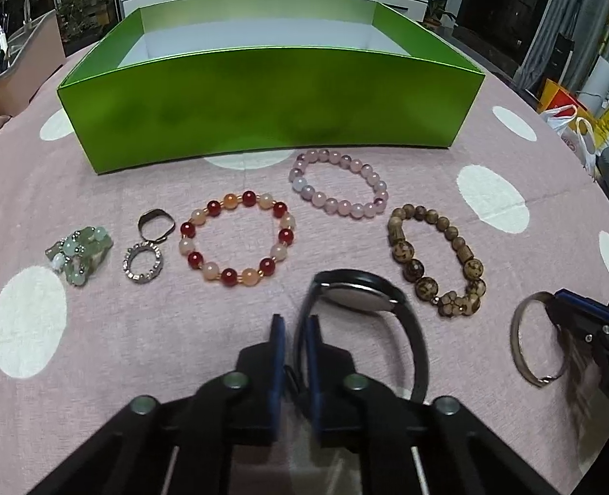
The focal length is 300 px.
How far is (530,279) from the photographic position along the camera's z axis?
0.159 m

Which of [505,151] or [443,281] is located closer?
[443,281]

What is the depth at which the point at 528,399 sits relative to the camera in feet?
0.381

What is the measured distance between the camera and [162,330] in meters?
0.122

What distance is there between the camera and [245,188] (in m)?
0.171

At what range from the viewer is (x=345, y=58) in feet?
0.457

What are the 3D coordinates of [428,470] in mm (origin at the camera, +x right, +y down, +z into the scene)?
(33, 57, 56)

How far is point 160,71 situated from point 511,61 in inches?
108.81

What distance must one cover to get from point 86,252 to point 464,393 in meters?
0.207

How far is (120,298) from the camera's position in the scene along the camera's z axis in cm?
12.6

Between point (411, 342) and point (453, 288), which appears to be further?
point (453, 288)

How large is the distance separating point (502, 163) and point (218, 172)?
245mm

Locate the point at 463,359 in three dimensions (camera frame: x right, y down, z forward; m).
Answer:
(0.081, 0.056, 0.129)

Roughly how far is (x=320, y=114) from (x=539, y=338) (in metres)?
0.199

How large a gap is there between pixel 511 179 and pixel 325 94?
18.2cm

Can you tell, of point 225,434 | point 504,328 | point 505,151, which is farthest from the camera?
point 505,151

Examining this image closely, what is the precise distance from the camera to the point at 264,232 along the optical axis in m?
0.156

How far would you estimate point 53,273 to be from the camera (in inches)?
4.97

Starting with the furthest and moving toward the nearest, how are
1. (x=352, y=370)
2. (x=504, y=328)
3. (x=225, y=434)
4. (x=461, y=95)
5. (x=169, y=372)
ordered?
(x=461, y=95) → (x=504, y=328) → (x=169, y=372) → (x=352, y=370) → (x=225, y=434)

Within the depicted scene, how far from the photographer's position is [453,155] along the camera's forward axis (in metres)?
0.215

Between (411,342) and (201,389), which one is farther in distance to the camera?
(411,342)

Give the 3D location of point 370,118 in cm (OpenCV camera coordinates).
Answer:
(4.4, -8.5, 18.1)

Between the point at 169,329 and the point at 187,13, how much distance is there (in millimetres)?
318
